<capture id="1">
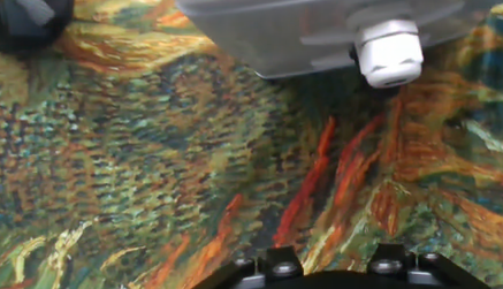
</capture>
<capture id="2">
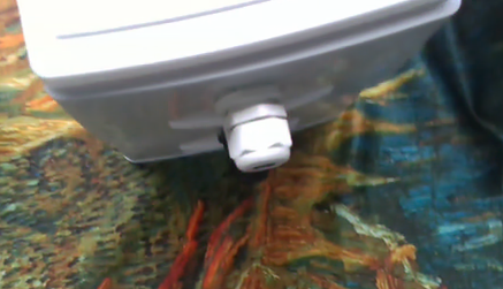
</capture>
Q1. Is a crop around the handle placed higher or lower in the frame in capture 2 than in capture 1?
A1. lower

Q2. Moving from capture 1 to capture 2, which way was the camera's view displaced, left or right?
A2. right

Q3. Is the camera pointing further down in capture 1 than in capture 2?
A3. yes

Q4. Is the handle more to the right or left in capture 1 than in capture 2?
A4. right

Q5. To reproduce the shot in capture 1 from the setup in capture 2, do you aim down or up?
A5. down

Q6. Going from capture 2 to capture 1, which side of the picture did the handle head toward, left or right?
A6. right

